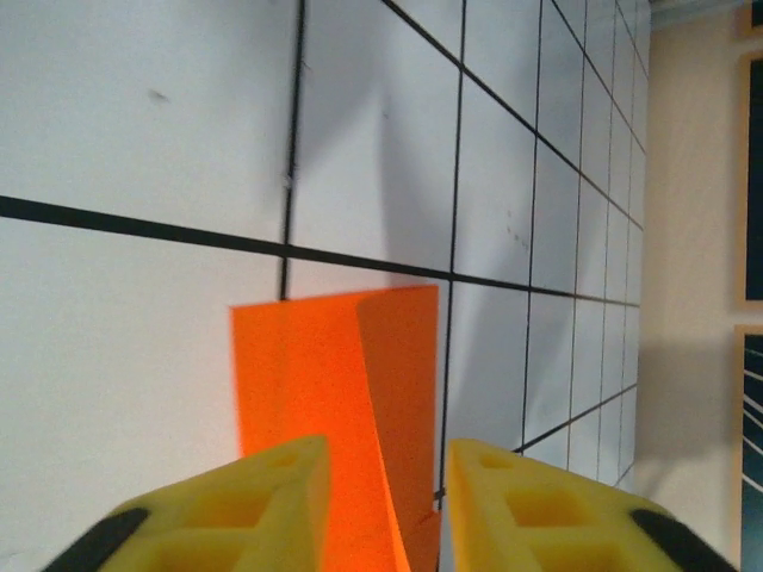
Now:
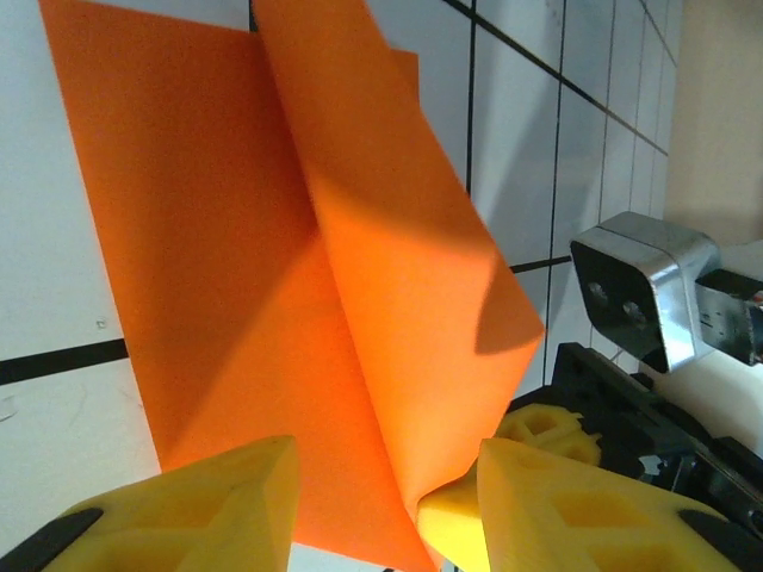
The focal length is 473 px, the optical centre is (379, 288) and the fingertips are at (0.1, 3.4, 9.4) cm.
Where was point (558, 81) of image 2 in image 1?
[527, 292]
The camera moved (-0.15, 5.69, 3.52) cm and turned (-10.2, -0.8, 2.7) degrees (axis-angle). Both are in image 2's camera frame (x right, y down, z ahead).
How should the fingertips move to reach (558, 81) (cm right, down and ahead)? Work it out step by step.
Same point in image 1: (527, 292)
Lens distortion: small
Corrected for the turn = (527, 292) rotated by (10.2, 0.8, -2.7) degrees = (535, 200)
Disparity in y = 200 - 81 = 119 px
Pixels from centre = 200 - 288 = -88 px
Depth = (focal length * move down - pixels from centre * move ahead) / disparity = (473 * 5.69 - (-88) * 3.52) / 119 = (2691.37 - (-309.76)) / 119 = 3001.13 / 119 = 25.2 cm
Right of the camera ~ 9.6 cm
Down from the camera ~ -11.2 cm
From the fingertips = (right, down, depth) - fingertips = (9.6, -11.2, 25.2) - (0.1, 3.4, 9.4) = (9.5, -14.6, 15.8) cm
Would closing now pinch that exact spot? no
